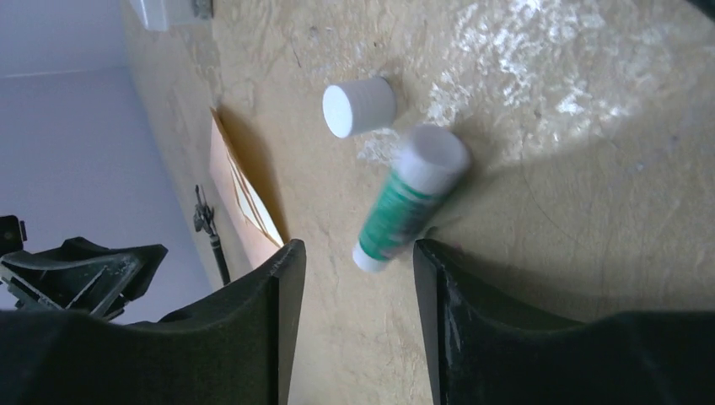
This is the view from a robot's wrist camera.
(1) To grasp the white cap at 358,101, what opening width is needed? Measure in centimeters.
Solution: 1.8 cm
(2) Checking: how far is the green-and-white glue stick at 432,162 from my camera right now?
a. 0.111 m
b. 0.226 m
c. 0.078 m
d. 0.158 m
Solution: a
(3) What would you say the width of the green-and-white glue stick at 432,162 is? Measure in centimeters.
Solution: 1.9 cm
